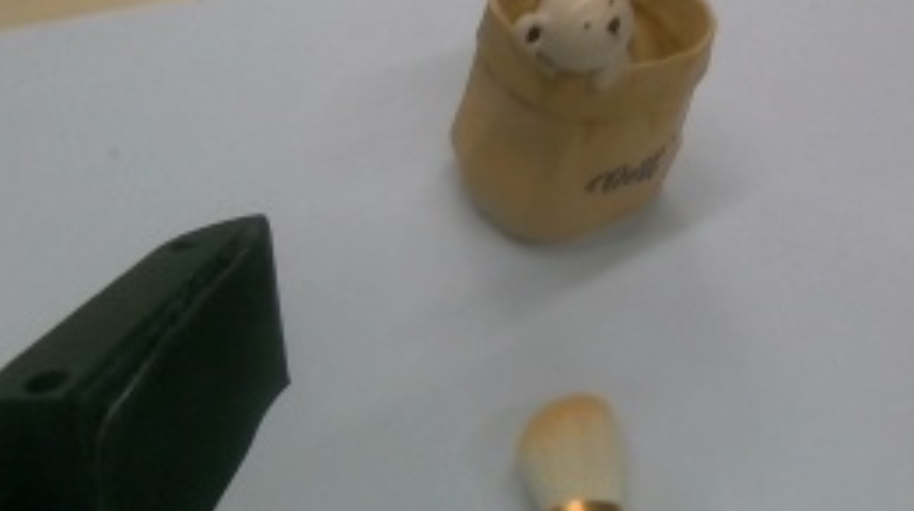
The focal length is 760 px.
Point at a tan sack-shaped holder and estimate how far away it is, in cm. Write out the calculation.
Position in the image: (565, 141)
Opposite edges: (475, 68), (680, 127)
Size in pixels = √((680 − 475)² + (127 − 68)²) = 213 px
True size ≈ 7.2 cm
Distance = focal length × true size / size in pixels = 760 × 7.2 / 213 = 25.7 cm
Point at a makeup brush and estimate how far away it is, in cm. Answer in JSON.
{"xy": [572, 460], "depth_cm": 20.1}
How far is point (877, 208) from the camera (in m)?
0.312
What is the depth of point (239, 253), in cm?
8.4
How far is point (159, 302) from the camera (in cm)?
7.2
